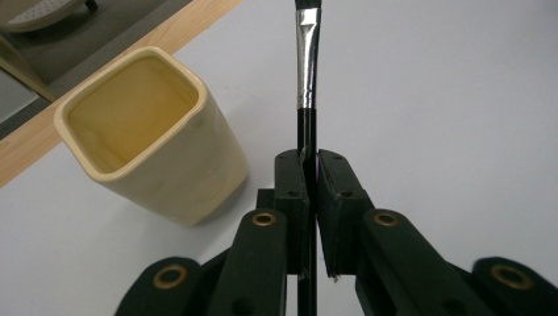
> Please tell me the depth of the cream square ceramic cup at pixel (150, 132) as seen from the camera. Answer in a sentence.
From the viewpoint of this photo, the cream square ceramic cup at pixel (150, 132) is 24.1 centimetres away.
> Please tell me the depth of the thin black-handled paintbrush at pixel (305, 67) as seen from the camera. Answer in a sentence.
From the viewpoint of this photo, the thin black-handled paintbrush at pixel (305, 67) is 9.5 centimetres away.
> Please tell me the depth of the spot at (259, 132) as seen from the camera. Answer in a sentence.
From the viewpoint of this photo, the spot at (259, 132) is 28.3 centimetres away.
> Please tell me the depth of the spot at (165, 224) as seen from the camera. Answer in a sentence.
From the viewpoint of this photo, the spot at (165, 224) is 25.3 centimetres away.
